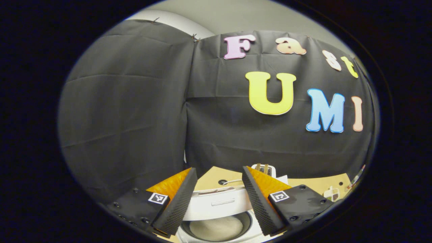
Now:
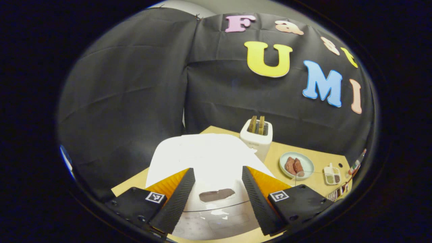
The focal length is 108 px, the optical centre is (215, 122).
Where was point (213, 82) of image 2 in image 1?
[214, 121]
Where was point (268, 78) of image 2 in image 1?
[271, 116]
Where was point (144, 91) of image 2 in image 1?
[143, 132]
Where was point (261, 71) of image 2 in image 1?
[264, 109]
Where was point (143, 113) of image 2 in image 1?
[143, 154]
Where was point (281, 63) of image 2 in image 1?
[285, 97]
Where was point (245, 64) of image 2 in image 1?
[247, 102]
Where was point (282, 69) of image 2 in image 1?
[286, 105]
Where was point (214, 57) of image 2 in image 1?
[214, 94]
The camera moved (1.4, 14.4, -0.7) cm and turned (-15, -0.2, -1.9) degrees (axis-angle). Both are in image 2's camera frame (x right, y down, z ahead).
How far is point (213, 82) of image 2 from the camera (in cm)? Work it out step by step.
In image 1: (214, 121)
Lens distortion: too large to triangulate
Depth by eye ~ 81.2 cm
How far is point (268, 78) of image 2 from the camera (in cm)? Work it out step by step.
In image 1: (271, 116)
Lens distortion: too large to triangulate
Depth by eye ~ 61.2 cm
